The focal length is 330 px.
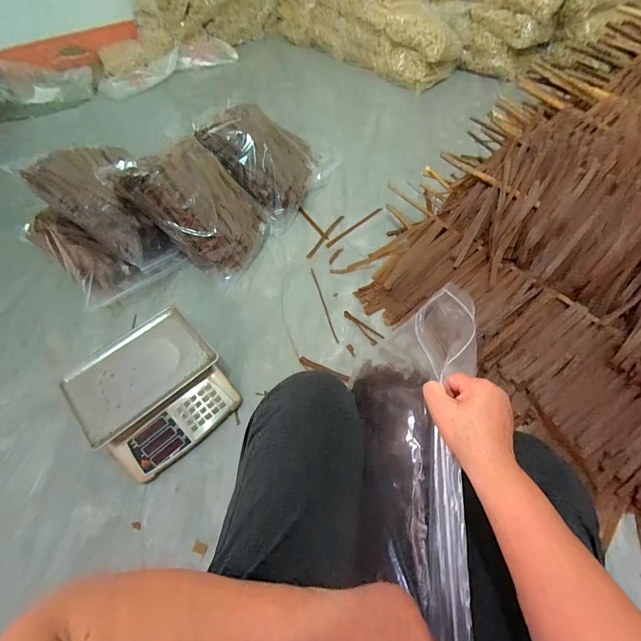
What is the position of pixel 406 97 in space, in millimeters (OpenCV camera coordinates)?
(471, -1221, 1806)

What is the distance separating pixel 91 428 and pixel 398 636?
0.77 meters

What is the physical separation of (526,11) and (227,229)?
1943 millimetres

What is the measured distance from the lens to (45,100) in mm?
1945

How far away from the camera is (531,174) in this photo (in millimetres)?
971

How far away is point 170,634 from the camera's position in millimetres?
246

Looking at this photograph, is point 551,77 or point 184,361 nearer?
point 184,361

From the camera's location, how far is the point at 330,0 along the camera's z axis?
1.99 metres

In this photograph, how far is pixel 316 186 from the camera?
4.526 feet

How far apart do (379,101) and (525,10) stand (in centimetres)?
81.6

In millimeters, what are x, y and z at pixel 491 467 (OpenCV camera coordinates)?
(156, 134, 301)

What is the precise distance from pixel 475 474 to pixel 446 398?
2.86 inches

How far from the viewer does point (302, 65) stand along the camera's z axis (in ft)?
7.08

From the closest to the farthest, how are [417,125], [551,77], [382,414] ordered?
[382,414]
[551,77]
[417,125]

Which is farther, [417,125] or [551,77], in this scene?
[417,125]

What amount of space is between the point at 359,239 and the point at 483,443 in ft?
3.28

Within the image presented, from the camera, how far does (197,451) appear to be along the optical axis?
821 mm

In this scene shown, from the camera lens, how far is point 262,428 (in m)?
0.44

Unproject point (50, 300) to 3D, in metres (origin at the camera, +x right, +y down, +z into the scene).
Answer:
(-1.018, -0.077, 1.243)

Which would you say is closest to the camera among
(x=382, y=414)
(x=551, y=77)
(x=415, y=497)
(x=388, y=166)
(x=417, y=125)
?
(x=415, y=497)

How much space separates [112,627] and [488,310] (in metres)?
0.96

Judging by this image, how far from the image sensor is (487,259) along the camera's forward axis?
1.01 meters

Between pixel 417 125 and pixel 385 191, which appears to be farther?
pixel 417 125
